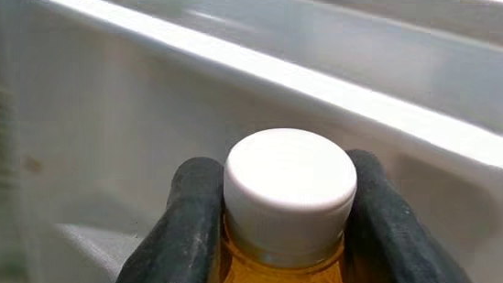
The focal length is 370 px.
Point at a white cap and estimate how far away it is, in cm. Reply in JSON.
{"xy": [289, 180], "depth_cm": 7.4}
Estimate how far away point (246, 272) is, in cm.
8.3
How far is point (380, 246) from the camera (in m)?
0.065
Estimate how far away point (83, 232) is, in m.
0.346
